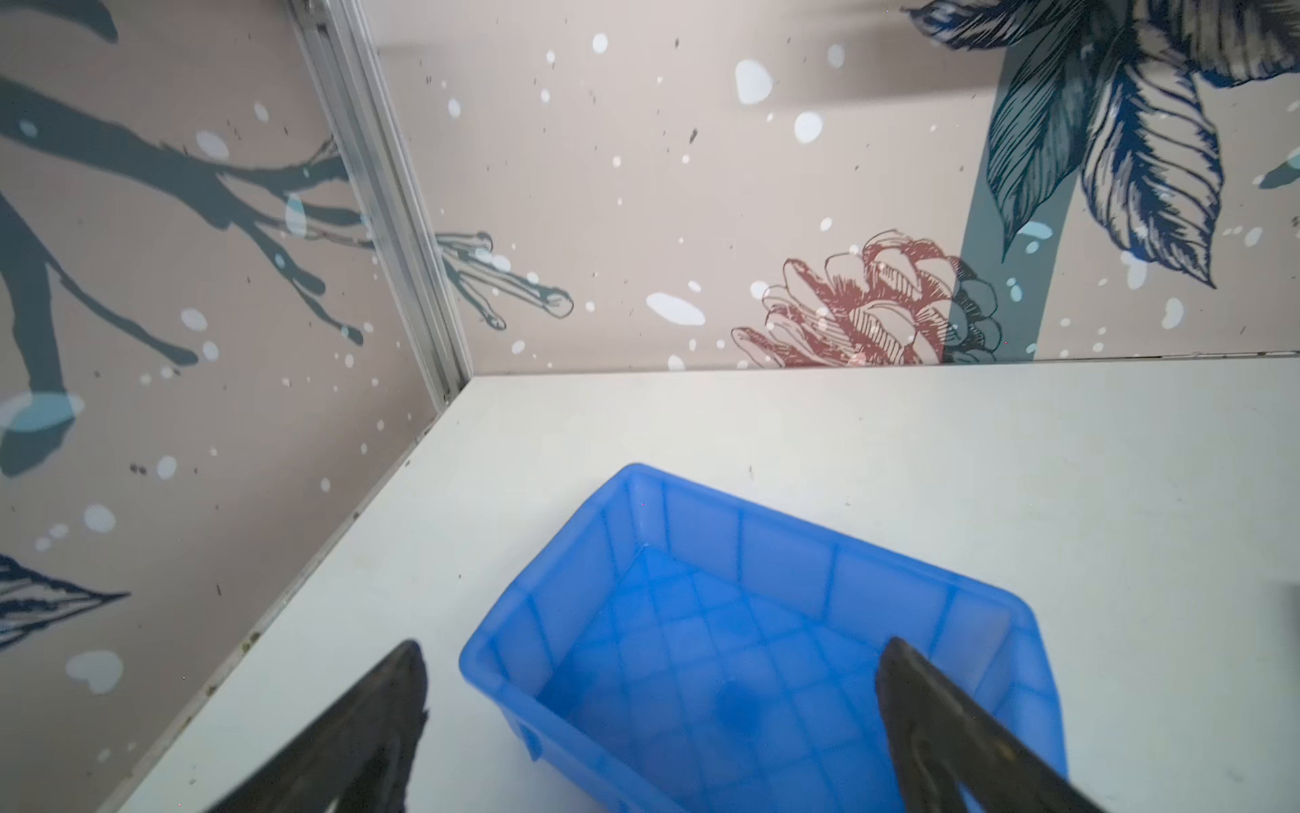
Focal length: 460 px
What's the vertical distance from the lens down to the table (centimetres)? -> 23.1 cm
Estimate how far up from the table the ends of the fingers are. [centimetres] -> 13.8 cm
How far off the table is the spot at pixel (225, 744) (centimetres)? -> 0.0 cm
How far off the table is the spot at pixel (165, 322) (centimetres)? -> 14.9 cm
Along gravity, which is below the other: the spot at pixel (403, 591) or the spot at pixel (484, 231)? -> the spot at pixel (403, 591)
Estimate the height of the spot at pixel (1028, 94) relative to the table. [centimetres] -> 20.6 cm
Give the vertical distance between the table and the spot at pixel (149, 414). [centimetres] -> 10.8 cm
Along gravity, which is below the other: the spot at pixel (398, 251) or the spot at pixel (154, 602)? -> the spot at pixel (154, 602)
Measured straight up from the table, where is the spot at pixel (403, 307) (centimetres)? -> 7.8 cm
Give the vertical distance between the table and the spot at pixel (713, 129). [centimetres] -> 20.3 cm
